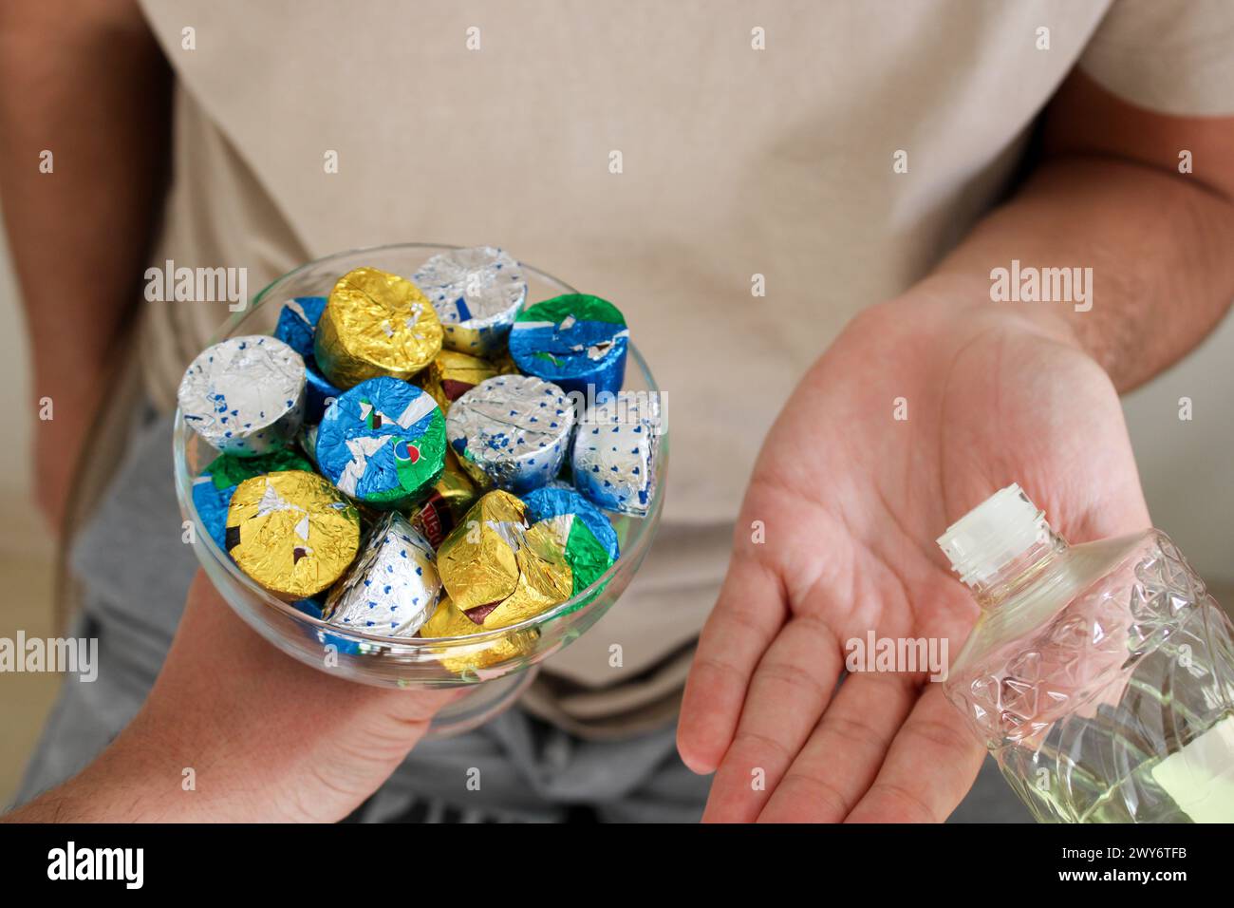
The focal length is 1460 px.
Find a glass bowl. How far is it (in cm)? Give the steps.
Pixel: (414, 655)
Edges: (243, 314), (517, 695)
Apparent size = sqrt((517 - 243)^2 + (695 - 314)^2) = 469 px
Actual size: about 11.5 cm
Distance = focal length * actual size / apparent size = 1460 * 11.5 / 469 = 35.8 cm
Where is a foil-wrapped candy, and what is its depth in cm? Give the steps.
Pixel: (502, 563)
Edges: (461, 522), (546, 609)
Apparent size = sqrt((546 - 461)^2 + (609 - 522)^2) = 122 px
Actual size: about 2.8 cm
Distance = focal length * actual size / apparent size = 1460 * 2.8 / 122 = 33.5 cm
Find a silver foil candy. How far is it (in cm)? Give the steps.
Pixel: (245, 394)
Edges: (180, 410), (304, 379)
Apparent size = sqrt((304 - 180)^2 + (410 - 379)^2) = 128 px
Actual size: about 3.1 cm
Distance = focal length * actual size / apparent size = 1460 * 3.1 / 128 = 35.4 cm
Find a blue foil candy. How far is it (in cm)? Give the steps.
Pixel: (383, 443)
Edges: (316, 457), (444, 428)
Apparent size = sqrt((444 - 316)^2 + (457 - 428)^2) = 131 px
Actual size: about 3.2 cm
Distance = focal length * actual size / apparent size = 1460 * 3.2 / 131 = 35.7 cm
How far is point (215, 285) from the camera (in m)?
0.52
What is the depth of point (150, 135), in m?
0.53
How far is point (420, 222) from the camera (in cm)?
48.4
